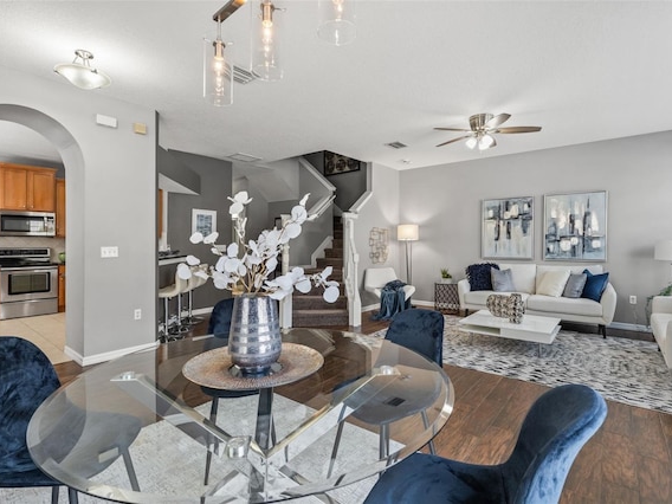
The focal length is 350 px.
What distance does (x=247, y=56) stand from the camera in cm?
283

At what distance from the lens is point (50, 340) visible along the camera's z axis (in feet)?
14.1

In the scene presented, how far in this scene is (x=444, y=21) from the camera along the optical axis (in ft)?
7.83

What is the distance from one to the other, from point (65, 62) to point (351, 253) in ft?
12.8

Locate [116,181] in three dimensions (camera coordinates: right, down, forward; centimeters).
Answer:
(-225, -72, 358)

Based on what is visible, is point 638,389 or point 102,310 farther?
point 102,310

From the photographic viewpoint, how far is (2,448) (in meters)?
1.32

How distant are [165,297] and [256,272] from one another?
143 inches

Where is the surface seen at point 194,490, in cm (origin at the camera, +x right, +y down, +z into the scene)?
(-39, 65, 96)

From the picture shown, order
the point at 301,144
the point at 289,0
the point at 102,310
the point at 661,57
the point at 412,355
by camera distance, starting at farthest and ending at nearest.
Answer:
1. the point at 301,144
2. the point at 102,310
3. the point at 661,57
4. the point at 289,0
5. the point at 412,355

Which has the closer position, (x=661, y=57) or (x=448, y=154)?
(x=661, y=57)

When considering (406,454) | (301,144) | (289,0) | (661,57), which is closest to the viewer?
(406,454)

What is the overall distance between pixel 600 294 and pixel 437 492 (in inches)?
191

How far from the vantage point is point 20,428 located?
54.9 inches

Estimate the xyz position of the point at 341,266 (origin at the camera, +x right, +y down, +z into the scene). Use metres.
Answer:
(0.10, 0.26, 6.08)

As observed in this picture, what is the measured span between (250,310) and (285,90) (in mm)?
2758

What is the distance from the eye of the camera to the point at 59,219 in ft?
20.3

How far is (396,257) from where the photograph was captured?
7140mm

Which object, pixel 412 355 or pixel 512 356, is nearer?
pixel 412 355

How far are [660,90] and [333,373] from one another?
4.28m

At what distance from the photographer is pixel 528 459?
103cm

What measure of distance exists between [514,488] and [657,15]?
10.1ft

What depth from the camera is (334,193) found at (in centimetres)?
716
